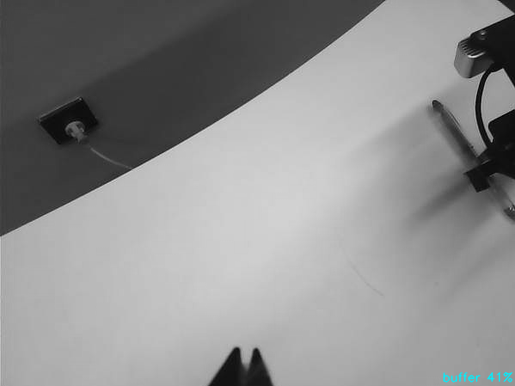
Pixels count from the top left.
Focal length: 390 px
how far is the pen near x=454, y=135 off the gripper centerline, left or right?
Right by 19.2 cm
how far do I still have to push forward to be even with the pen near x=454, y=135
Approximately 34.6 cm
